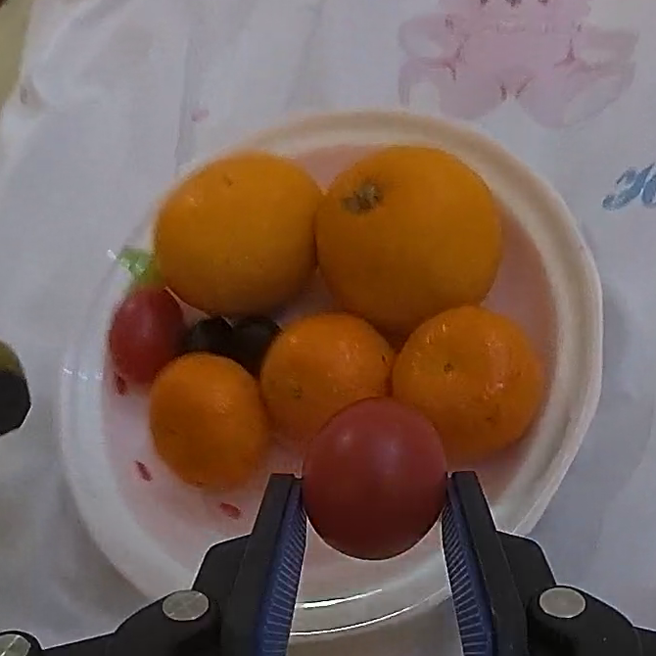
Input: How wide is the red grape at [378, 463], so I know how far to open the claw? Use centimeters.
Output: 2.8
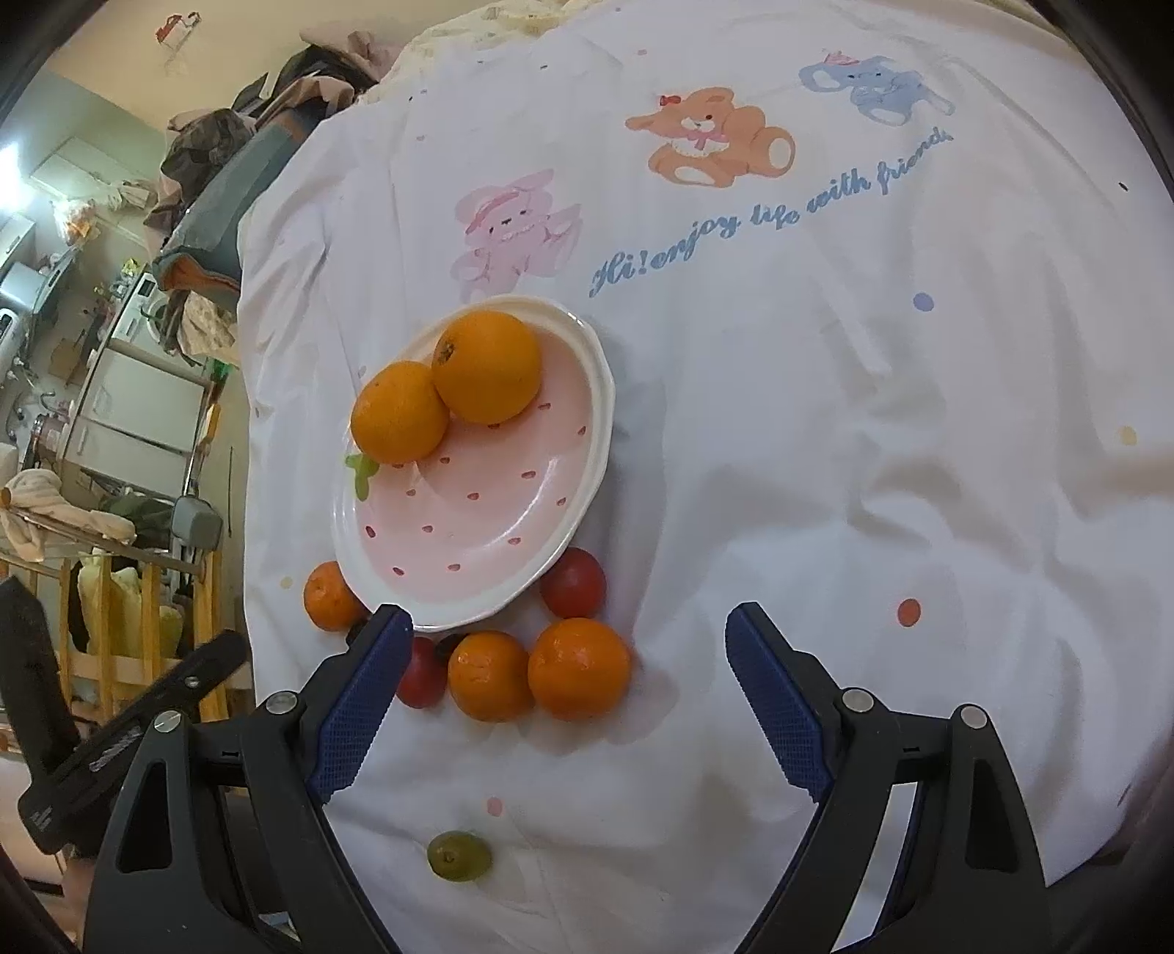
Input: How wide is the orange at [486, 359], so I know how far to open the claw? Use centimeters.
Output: 5.8
